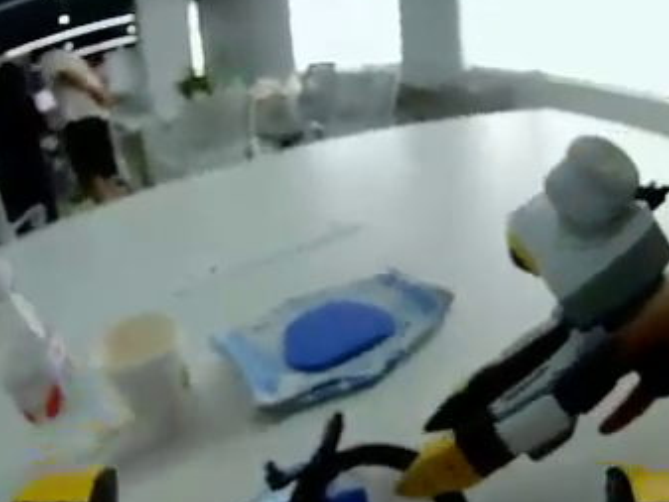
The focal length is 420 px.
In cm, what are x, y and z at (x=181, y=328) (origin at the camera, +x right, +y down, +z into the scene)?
(-16.5, 8.0, 42.8)

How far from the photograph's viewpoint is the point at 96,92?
81.08 inches

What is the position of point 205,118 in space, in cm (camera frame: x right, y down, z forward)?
(-70.2, -73.3, 214.7)

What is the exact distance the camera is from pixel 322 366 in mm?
341

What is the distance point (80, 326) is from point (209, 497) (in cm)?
32.0

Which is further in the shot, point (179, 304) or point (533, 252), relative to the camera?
point (179, 304)

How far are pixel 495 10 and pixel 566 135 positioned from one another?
159.2 centimetres

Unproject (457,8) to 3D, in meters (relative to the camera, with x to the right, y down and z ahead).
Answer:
(0.812, -1.699, 2.482)

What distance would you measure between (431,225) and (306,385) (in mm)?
364

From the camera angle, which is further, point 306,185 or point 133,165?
point 133,165

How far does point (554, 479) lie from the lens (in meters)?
0.22

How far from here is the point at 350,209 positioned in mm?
697

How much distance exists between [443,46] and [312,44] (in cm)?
176.9

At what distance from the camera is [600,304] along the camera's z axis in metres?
0.16

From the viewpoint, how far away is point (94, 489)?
0.08m

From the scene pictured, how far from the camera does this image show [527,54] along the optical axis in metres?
2.21

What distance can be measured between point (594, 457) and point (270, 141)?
9.909 feet

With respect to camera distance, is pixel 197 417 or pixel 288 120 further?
pixel 288 120

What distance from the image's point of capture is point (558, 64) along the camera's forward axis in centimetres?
205.5

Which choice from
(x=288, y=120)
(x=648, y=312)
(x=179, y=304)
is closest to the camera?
(x=648, y=312)

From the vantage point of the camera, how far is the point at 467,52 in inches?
100.80

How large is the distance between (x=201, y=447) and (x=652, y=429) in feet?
1.16

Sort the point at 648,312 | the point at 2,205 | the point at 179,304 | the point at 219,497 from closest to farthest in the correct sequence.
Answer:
the point at 648,312 → the point at 219,497 → the point at 179,304 → the point at 2,205
